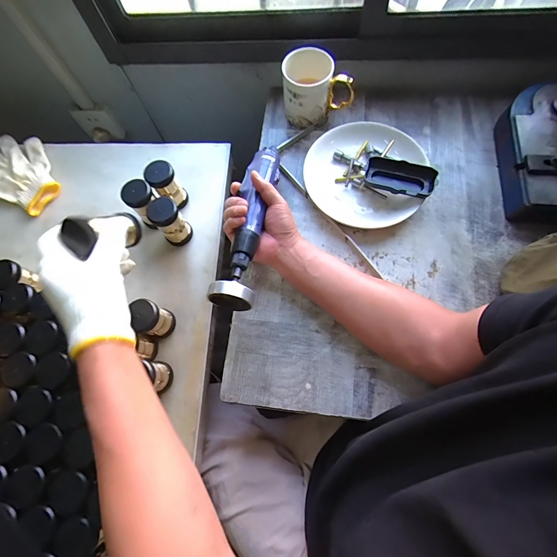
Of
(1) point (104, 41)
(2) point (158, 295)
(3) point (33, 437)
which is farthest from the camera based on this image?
(1) point (104, 41)

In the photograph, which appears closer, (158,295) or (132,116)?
(158,295)

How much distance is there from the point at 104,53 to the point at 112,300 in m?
0.526

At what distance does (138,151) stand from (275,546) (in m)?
0.698

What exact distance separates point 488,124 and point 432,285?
347 millimetres

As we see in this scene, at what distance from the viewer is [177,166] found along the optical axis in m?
0.586

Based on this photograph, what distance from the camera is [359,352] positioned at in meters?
0.455

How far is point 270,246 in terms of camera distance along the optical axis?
0.449 metres

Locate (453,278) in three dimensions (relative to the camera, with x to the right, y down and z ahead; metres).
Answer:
(0.274, 0.000, 0.482)

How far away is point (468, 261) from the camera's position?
0.488 meters

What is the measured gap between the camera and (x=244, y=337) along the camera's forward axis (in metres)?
0.472

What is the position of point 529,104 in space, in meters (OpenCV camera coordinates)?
(0.420, -0.291, 0.516)

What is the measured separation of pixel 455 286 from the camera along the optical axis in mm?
479

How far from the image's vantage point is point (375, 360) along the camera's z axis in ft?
1.476

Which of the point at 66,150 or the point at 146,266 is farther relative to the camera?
the point at 66,150

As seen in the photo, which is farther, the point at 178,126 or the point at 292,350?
the point at 178,126

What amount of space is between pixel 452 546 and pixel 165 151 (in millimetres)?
659

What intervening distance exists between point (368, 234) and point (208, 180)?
0.305 metres

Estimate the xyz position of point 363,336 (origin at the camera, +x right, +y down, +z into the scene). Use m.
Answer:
(0.117, 0.080, 0.423)

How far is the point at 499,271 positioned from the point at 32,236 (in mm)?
789

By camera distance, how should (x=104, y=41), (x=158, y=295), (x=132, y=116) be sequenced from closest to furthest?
1. (x=158, y=295)
2. (x=104, y=41)
3. (x=132, y=116)

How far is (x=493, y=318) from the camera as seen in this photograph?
0.984ft

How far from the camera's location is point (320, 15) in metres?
0.505
